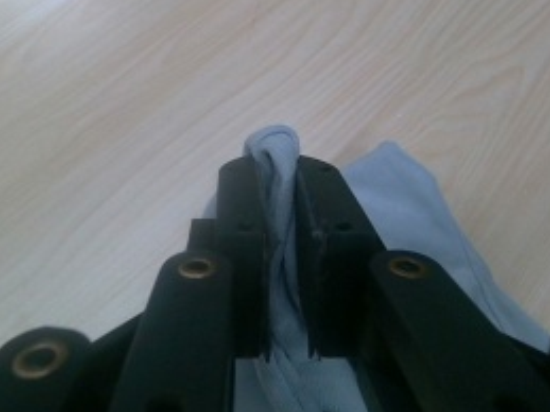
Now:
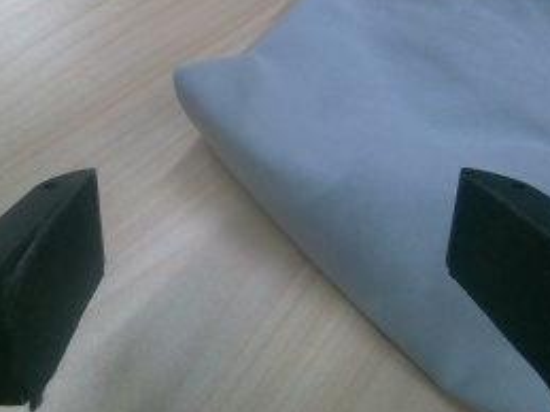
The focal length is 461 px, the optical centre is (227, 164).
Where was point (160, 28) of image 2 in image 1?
[164, 207]
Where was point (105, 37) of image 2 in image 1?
[125, 217]
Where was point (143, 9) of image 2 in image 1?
[152, 189]
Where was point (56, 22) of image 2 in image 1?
[90, 204]
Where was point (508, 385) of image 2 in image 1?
out of view
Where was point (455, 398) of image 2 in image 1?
out of view
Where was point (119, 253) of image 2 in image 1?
hidden
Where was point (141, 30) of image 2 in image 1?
[150, 210]
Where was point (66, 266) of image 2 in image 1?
on the gripper
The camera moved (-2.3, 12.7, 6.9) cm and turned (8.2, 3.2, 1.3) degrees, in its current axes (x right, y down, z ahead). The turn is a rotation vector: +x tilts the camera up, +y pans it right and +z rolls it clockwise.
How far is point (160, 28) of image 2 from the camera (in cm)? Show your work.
In image 1: (164, 207)
Lens distortion: small
Corrected for the turn = (164, 207) rotated by (-8.2, -3.2, -1.3) degrees = (137, 277)
Parallax in y = 277 − 28 = 249 px
Pixels from centre = 277 − 164 = 113 px
Depth = (focal length × move down − pixels from centre × move ahead) ÷ parallax = (461 × 12.7 − 113 × 6.9) ÷ 249 = (5854.7 − 779.7) ÷ 249 = 5075 ÷ 249 = 20.4 cm
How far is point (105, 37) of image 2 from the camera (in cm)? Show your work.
In image 1: (125, 217)
Lens distortion: small
Corrected for the turn = (125, 217) rotated by (-8.2, -3.2, -1.3) degrees = (96, 289)
Parallax in y = 289 − 37 = 252 px
Pixels from centre = 289 − 164 = 125 px
Depth = (focal length × move down − pixels from centre × move ahead) ÷ parallax = (461 × 12.7 − 125 × 6.9) ÷ 252 = (5854.7 − 862.5) ÷ 252 = 4992.2 ÷ 252 = 19.8 cm
